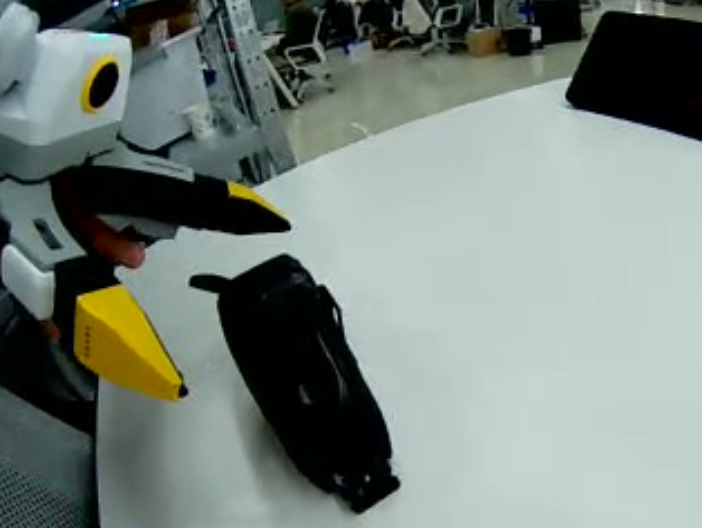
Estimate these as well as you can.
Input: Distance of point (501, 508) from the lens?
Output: Around 16.3 centimeters
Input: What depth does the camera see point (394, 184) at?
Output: Around 44.4 centimeters
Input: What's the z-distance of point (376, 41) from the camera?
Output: Around 518.8 centimeters
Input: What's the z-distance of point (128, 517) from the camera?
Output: Around 21.7 centimeters
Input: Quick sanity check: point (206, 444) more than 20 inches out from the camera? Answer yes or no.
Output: No
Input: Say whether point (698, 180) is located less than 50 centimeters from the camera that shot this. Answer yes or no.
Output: Yes
